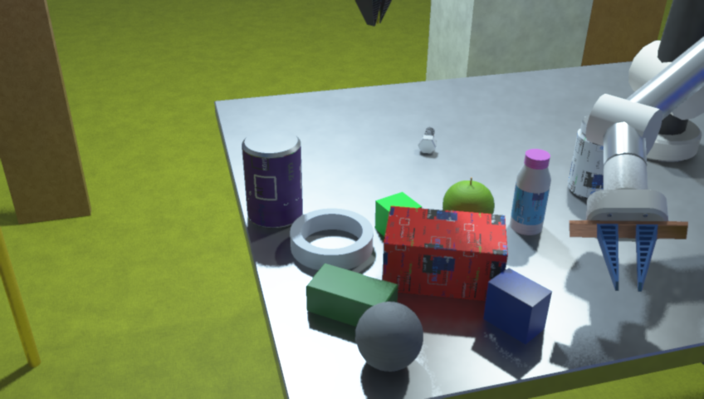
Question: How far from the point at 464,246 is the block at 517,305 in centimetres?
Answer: 8.7 cm

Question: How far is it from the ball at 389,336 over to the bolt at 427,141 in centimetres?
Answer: 47.8 cm

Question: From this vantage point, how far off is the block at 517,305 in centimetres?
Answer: 72.3 cm

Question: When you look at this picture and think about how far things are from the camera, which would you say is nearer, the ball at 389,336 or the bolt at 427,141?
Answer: the ball

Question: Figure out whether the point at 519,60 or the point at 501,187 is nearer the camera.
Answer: the point at 501,187

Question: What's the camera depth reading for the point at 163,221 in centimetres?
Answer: 219.0 cm

